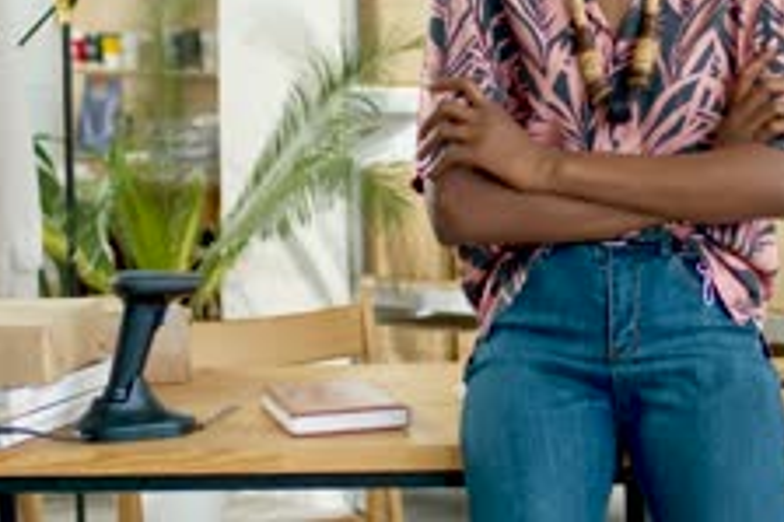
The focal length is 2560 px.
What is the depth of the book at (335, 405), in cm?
317.8
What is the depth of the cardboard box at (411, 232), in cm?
661.7
